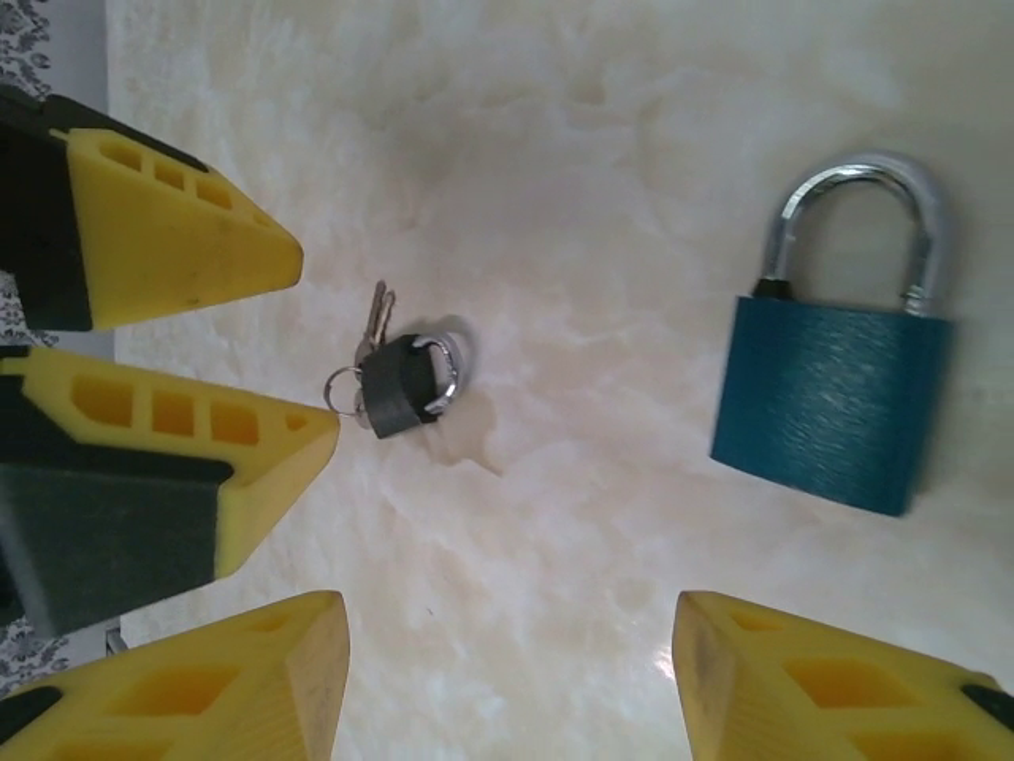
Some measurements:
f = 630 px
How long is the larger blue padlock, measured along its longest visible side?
63 millimetres
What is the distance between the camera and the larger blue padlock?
111 millimetres
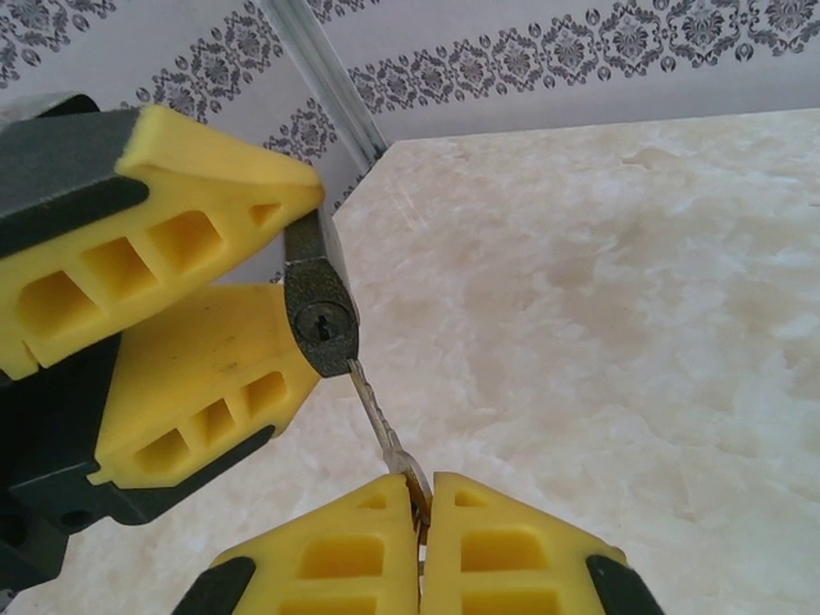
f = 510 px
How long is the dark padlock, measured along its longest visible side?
34 millimetres
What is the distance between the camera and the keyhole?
102 millimetres
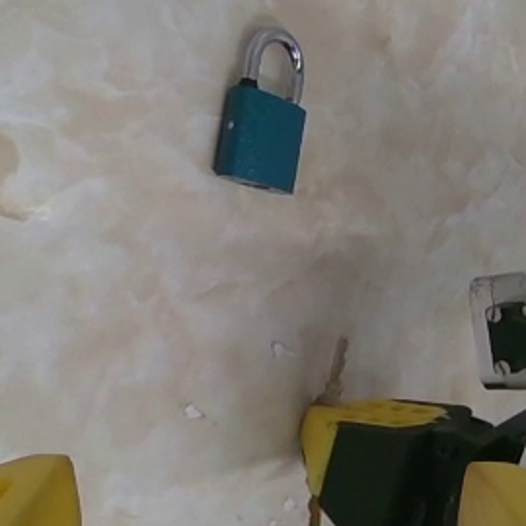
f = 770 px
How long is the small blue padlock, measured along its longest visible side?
65 millimetres
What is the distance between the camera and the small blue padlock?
290 millimetres
